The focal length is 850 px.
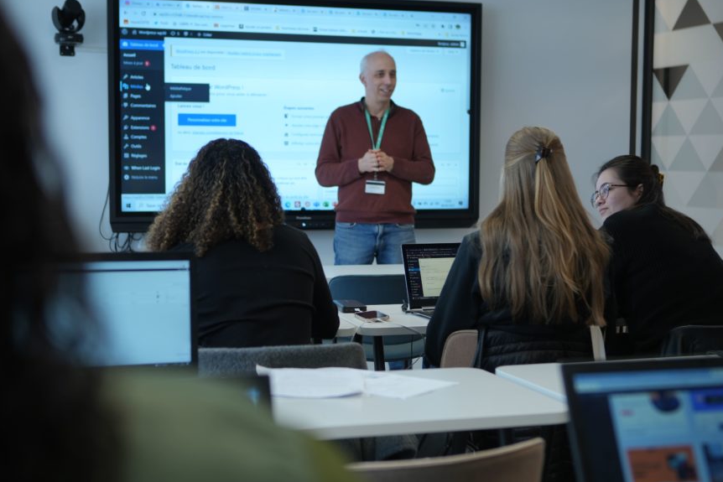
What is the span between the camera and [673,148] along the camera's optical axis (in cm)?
657

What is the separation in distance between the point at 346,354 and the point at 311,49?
13.3 ft

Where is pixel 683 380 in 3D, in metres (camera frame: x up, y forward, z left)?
(-0.19, 1.16, -0.44)

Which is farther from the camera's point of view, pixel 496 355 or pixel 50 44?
pixel 50 44

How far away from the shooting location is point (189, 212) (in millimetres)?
2653

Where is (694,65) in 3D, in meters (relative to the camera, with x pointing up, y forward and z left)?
(1.31, 6.35, -2.49)

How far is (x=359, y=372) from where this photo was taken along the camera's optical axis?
2175mm

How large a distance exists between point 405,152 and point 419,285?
7.13 feet

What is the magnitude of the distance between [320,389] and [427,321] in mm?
1467

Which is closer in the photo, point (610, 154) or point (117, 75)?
point (117, 75)

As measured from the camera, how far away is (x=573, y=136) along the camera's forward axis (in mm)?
6774

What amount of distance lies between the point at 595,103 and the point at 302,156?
247cm

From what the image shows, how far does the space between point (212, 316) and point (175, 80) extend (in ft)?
11.5

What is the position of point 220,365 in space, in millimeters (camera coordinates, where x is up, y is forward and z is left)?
(-318, 2160, 359)

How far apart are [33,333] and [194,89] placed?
554cm

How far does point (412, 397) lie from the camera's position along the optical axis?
6.64ft

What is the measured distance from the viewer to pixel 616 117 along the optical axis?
22.5 ft

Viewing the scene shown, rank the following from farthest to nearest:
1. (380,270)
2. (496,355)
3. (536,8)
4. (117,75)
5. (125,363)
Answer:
(536,8), (117,75), (380,270), (496,355), (125,363)

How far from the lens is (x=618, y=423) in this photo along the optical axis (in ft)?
3.68

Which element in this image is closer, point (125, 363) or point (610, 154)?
point (125, 363)

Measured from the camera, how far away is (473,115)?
6.25 metres

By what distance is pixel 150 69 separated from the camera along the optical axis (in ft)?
18.6

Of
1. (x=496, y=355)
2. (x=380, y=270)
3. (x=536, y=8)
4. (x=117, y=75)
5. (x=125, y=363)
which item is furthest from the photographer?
(x=536, y=8)
